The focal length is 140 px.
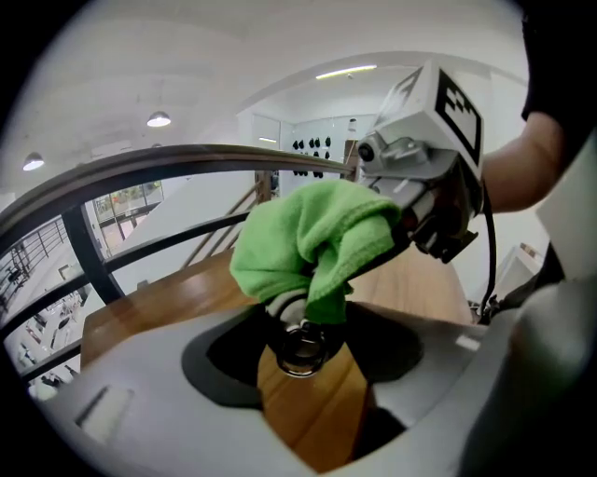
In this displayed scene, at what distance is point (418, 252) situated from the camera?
0.370 meters

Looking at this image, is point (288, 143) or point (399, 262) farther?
point (288, 143)

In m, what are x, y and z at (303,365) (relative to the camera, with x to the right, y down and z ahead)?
(0.001, 0.080, 0.069)

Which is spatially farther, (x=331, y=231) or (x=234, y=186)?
(x=234, y=186)

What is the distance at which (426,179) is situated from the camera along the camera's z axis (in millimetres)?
74

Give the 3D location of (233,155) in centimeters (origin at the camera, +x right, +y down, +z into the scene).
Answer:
(-19.8, -24.1, 35.0)

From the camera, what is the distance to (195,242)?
4.873 feet

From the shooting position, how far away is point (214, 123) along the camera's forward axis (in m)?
2.284

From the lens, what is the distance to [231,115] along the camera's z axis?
6.878 ft

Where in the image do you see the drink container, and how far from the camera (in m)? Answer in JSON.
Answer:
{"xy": [298, 343], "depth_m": 0.069}

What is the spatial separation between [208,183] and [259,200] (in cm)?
83.4

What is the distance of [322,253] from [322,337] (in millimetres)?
49

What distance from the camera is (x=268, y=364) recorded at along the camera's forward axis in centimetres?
13.8

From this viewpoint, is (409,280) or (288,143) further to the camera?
(288,143)

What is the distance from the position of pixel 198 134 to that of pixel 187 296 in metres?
4.262

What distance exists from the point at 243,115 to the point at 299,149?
65.98 inches

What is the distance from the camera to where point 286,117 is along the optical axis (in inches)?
117.37

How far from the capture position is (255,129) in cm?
260.4
